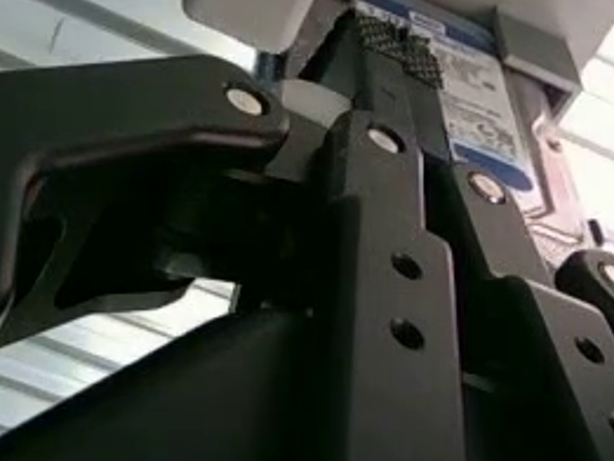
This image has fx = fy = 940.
- Estimate the camera's range to pixel [307, 361]. A rough figure will do.
- Roughly 9cm.
- Is it more than 6cm from the camera to pixel [436, 177]?
- yes
- Measure how far pixel [307, 361] and pixel [521, 438] are from each other. A rough figure will do.
- Straight line: 2cm.
